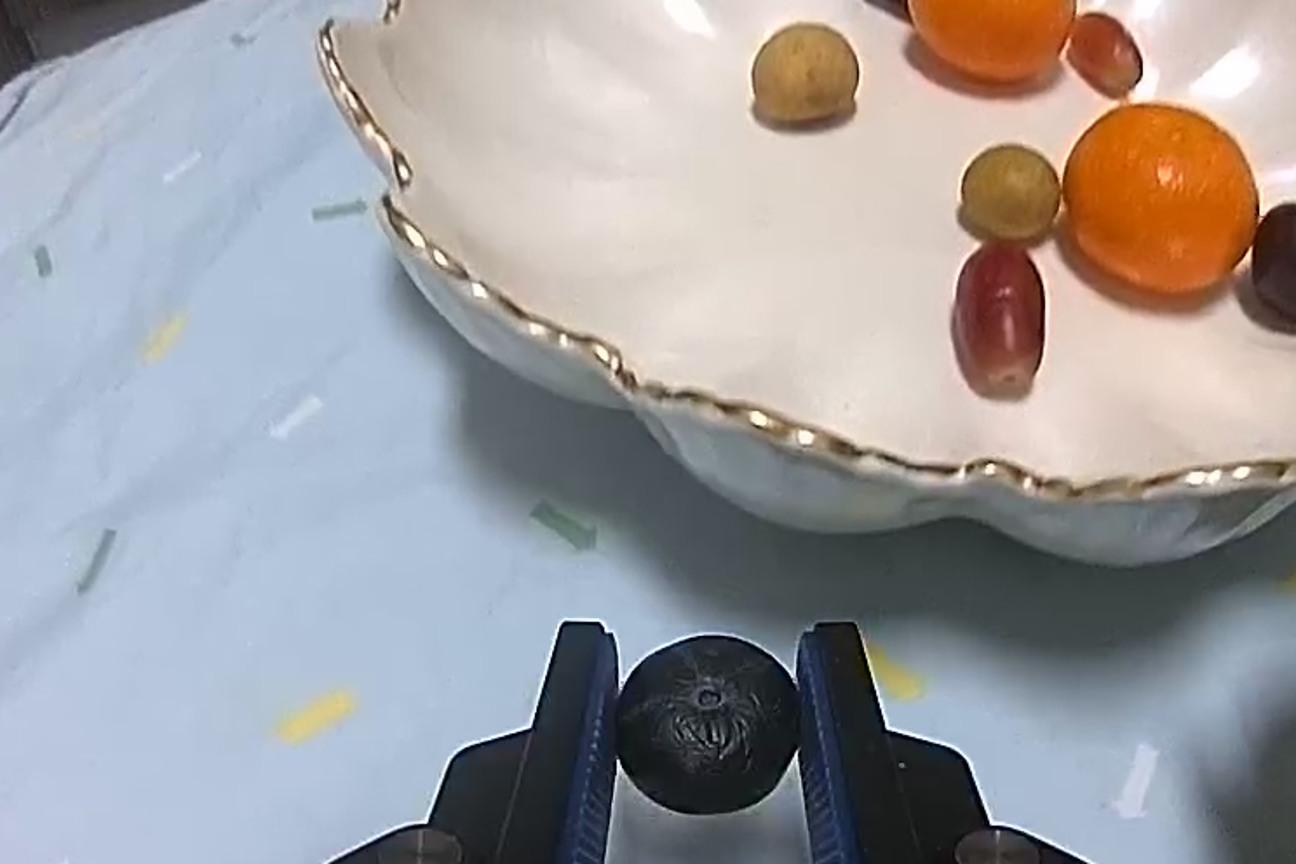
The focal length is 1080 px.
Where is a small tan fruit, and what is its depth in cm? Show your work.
Pixel: (809, 77)
Opposite edges: (751, 74), (857, 74)
Span in the image = 857 - 751 = 106 px
True span ≈ 2.7 cm
Depth = focal length × true span / span in the image = 1080 × 2.7 / 106 = 27.5 cm
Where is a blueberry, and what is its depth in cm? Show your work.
Pixel: (702, 722)
Opposite edges: (707, 636), (707, 814)
Span in the image = 814 - 636 = 178 px
True span ≈ 2.0 cm
Depth = focal length × true span / span in the image = 1080 × 2.0 / 178 = 12.1 cm
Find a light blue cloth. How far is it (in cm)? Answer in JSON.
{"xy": [141, 549], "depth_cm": 19.7}
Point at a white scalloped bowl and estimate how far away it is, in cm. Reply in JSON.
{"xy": [596, 211], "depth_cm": 25.1}
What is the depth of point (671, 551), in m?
0.199
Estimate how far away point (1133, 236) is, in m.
0.219
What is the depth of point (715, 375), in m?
0.216
